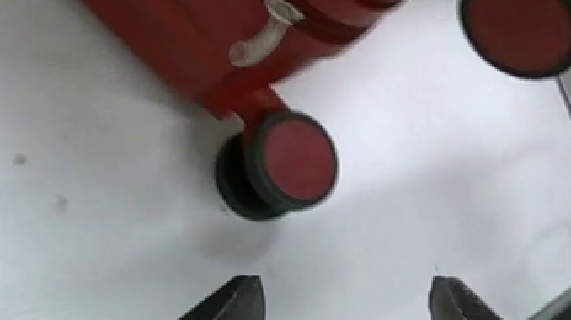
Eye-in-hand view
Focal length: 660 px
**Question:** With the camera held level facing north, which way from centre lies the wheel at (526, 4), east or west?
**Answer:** East

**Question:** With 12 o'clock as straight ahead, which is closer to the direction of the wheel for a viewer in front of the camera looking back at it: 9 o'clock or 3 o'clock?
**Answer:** 9 o'clock

